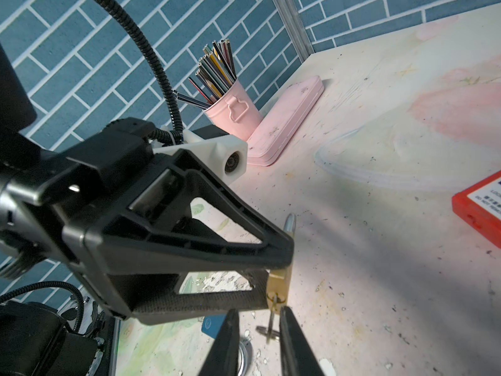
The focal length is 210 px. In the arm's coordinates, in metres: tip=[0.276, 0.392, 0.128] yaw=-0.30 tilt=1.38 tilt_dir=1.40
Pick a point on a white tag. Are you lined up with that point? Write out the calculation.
White tag: at (496, 199)
Going straight down, the gripper lands at: (341, 374)
Gap right in the image ~ 0.141 m
Gap up in the image ~ 0.069 m
Image right, in the arm's axes = (cos(yaw), sin(yaw)) = (cos(-0.30), sin(-0.30)) = (0.955, -0.296)
Image up, in the arm's axes = (-sin(yaw), cos(yaw)) = (0.296, 0.955)
Move = gap right * image right + gap up * image up = 0.141 * (0.955, -0.296) + 0.069 * (0.296, 0.955) = (0.155, 0.024) m
New position = tip + move = (0.276, 0.392) + (0.155, 0.024) = (0.431, 0.416) m
Length of the move = sqrt(0.155**2 + 0.024**2) = 0.157 m
Lined up (within 0.02 m)? 0.157 >= 0.02, so no
